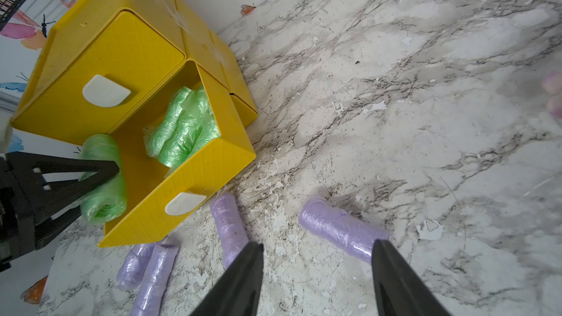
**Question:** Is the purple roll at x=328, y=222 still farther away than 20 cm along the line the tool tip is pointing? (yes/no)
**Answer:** No.

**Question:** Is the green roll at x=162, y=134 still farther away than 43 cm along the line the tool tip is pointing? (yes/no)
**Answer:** No.

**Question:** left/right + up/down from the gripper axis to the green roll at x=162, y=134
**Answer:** In the gripper's own frame, pointing the fingers straight at the green roll at x=162, y=134 calls for a shift of 209 mm left and 51 mm down.

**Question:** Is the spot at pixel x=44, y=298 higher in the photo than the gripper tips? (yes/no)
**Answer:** No.

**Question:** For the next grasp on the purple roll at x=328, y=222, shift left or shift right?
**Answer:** The purple roll at x=328, y=222? right.

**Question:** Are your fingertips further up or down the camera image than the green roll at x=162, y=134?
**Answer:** The fingertips are further down in the camera image.

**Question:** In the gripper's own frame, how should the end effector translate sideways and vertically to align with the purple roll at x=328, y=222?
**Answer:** The gripper should go 17 mm right and 106 mm down.

